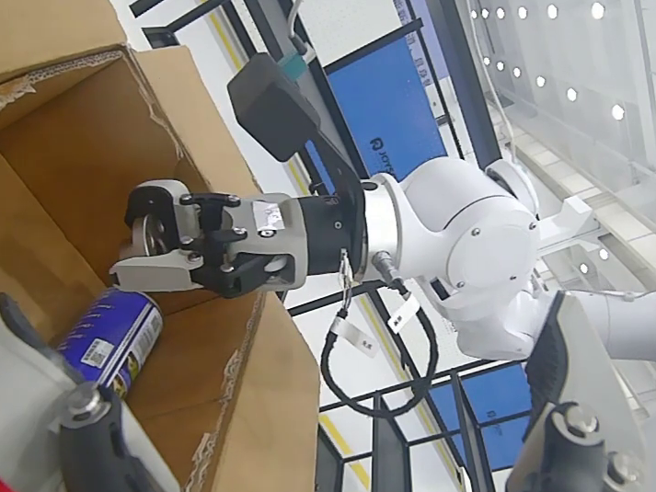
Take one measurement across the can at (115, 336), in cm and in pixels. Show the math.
Real size ≈ 6.0 cm
Edge pixels: (81, 318), (148, 355)
Apparent size = √((148 − 81)² + (355 − 318)²) = 77 px
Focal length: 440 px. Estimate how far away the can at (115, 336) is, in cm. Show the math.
Distance from the camera = focal length × real size / apparent size = 440 × 6.0 / 77 = 34.3 cm
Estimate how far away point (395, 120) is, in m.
2.984
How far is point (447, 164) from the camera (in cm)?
33.7
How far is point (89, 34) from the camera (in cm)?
27.2
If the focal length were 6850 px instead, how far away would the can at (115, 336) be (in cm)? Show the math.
Distance from the camera = focal length × real size / apparent size = 6850 × 6.0 / 77 = 533.8 cm
